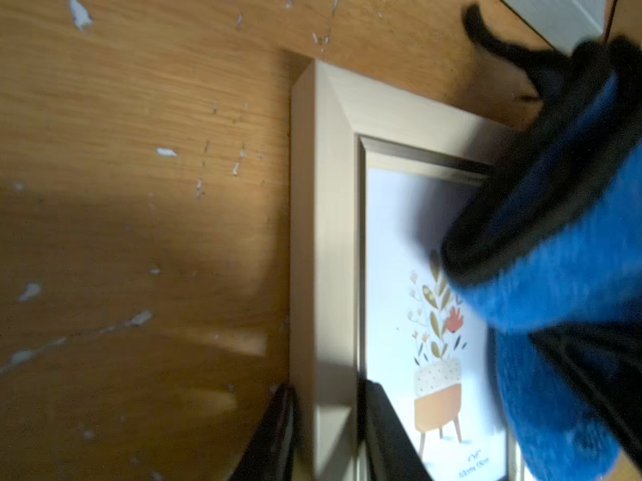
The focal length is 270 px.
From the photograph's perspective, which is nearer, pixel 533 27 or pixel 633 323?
pixel 633 323

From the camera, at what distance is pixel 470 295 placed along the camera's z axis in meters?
0.10

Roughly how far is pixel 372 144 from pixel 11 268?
10.8cm

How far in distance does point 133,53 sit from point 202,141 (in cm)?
2.9

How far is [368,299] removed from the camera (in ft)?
0.33

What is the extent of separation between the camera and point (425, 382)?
0.386 feet

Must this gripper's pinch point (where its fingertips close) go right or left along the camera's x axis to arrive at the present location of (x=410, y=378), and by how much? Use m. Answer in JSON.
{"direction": "right", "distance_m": 0.038}

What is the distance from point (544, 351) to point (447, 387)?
0.05m

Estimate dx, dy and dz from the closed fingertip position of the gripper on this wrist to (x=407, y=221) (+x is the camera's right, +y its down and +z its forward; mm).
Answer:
(36, -58, 15)

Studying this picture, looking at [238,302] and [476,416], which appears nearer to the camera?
[238,302]

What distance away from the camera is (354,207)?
0.09 metres

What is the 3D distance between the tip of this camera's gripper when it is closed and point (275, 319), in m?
0.03

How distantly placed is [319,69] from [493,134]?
80 mm

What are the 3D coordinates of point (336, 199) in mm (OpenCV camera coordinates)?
(5, -12, 87)

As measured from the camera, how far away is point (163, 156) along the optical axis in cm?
8.1

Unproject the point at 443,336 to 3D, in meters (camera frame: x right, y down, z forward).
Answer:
(0.054, 0.040, 0.120)

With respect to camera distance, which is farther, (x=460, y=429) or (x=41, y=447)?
(x=460, y=429)

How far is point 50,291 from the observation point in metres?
0.07

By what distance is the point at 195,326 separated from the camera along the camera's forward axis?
85 millimetres

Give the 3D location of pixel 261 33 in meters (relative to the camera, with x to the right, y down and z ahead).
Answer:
(-0.021, -0.068, 0.094)

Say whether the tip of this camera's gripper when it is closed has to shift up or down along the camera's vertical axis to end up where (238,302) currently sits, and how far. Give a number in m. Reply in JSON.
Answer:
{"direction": "up", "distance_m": 0.031}

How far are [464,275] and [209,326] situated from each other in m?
0.09

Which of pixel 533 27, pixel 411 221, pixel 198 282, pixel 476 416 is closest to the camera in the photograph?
pixel 198 282

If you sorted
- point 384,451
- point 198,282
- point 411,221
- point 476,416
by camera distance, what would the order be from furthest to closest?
1. point 476,416
2. point 411,221
3. point 198,282
4. point 384,451

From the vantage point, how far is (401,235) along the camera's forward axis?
11.0cm

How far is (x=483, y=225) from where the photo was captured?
100mm

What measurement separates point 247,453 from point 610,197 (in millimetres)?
126
